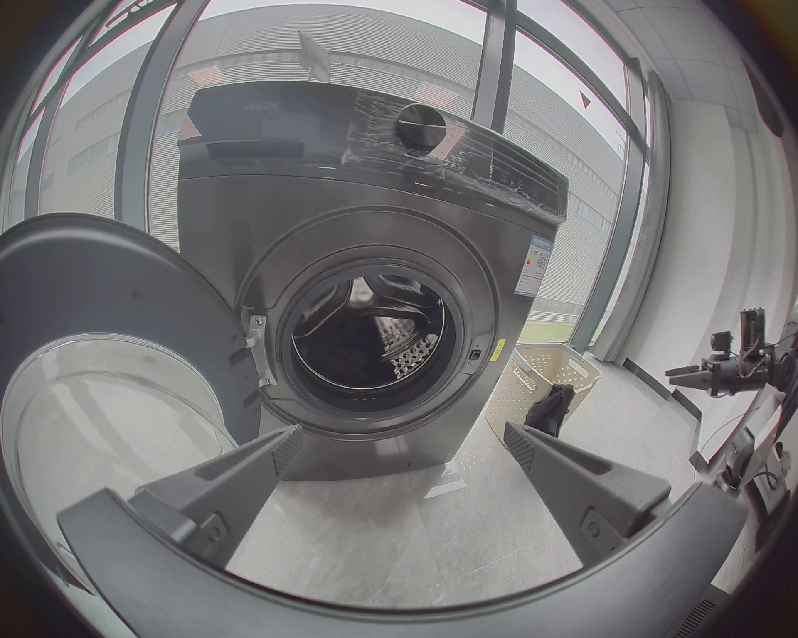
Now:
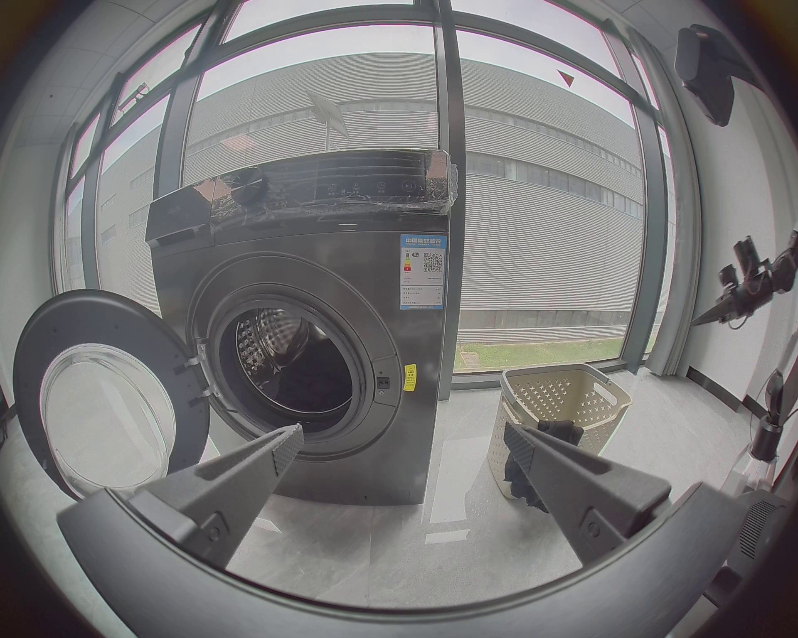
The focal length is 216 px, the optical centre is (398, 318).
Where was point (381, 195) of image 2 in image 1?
[534, 199]
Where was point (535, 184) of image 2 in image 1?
hidden
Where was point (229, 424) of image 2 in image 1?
[276, 415]
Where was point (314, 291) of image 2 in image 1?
[454, 266]
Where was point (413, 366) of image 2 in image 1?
[503, 341]
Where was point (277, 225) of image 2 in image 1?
[445, 187]
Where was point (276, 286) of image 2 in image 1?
[414, 253]
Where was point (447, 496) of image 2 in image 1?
[464, 453]
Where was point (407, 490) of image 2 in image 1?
[447, 451]
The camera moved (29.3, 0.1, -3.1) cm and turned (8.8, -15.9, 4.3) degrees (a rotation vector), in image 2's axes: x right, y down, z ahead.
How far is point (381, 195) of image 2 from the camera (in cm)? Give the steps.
Same point in image 1: (534, 199)
Lens distortion: too large to triangulate
Estimated depth ≈ 26.7 cm
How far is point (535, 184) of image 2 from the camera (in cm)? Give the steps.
Same point in image 1: hidden, so can't triangulate
Estimated depth ≈ 80.3 cm
